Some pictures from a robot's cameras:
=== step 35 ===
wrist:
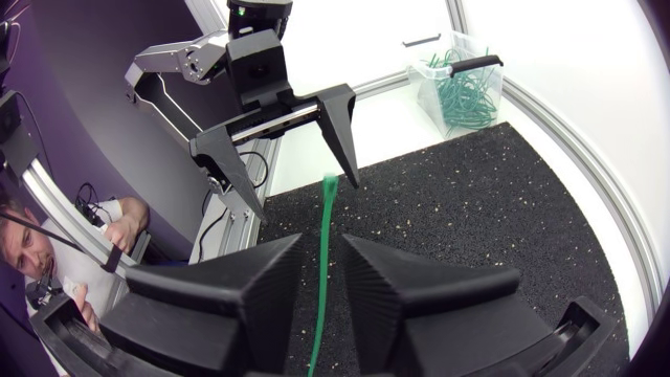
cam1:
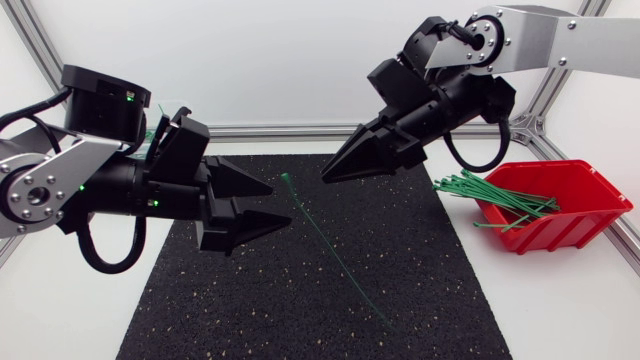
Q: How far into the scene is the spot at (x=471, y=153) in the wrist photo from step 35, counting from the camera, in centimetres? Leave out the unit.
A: 39.5
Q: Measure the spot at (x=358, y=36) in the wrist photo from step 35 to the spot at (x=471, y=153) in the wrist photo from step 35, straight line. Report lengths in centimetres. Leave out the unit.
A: 50.6
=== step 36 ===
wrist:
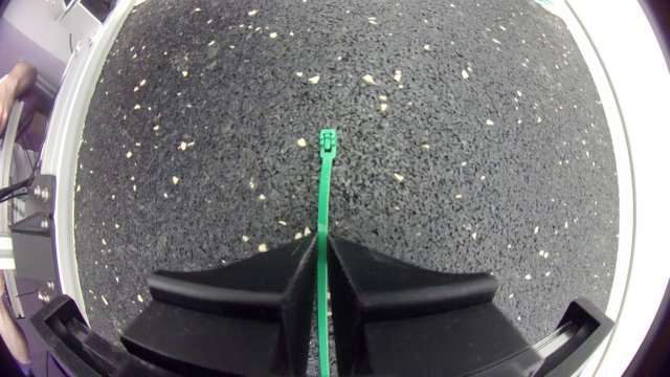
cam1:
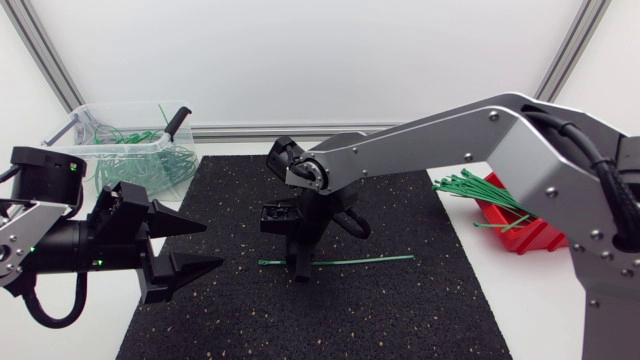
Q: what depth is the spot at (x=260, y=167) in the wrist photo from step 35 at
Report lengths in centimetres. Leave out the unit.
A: 61.3
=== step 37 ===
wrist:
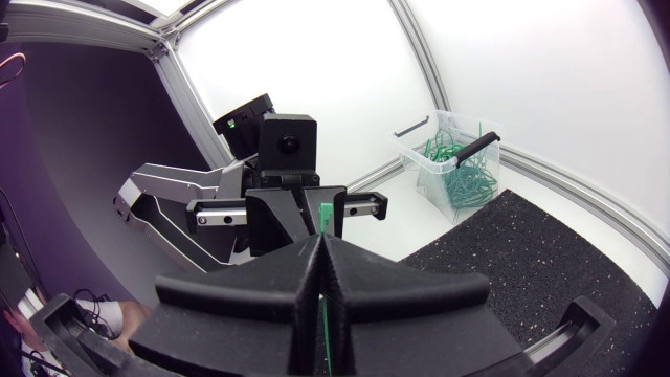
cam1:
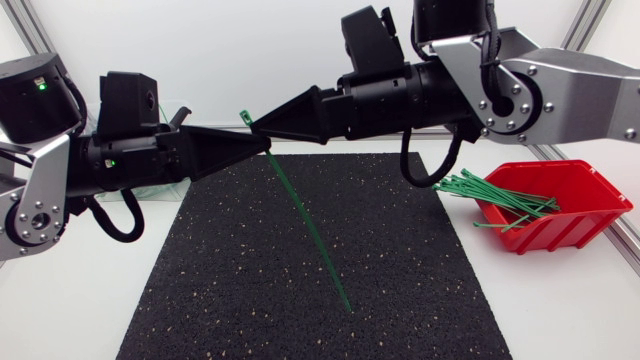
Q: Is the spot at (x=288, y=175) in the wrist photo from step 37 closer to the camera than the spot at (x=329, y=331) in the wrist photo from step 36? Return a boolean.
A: false
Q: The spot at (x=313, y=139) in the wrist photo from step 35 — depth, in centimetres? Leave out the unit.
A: 68.4
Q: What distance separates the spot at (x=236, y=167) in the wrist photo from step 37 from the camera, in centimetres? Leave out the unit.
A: 24.7
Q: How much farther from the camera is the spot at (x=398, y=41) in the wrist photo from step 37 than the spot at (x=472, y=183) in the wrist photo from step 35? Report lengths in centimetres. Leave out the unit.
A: 30.5
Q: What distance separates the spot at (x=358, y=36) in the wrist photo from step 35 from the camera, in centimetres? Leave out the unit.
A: 65.2
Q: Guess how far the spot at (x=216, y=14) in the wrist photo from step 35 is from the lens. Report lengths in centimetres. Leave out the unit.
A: 54.5
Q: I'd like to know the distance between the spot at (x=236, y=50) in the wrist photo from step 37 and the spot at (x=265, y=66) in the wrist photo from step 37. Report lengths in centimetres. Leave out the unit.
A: 10.9
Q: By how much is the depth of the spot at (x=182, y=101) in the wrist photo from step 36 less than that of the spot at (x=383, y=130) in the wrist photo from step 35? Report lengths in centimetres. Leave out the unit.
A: 44.4
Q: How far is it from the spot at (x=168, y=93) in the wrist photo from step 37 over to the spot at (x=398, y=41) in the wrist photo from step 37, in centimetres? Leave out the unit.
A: 74.6
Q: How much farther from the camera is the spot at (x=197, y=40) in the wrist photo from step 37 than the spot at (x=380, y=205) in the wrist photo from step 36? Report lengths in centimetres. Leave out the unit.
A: 46.0
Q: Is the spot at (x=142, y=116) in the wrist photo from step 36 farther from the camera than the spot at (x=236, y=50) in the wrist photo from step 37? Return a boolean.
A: false
